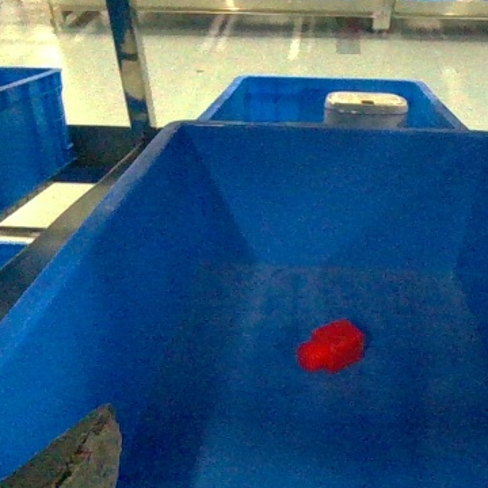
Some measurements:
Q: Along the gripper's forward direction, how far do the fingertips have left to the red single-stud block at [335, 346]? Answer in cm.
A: Approx. 33.1 centimeters
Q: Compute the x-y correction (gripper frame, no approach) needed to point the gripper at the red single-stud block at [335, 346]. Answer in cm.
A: Right 1.8 centimeters / down 21.2 centimeters
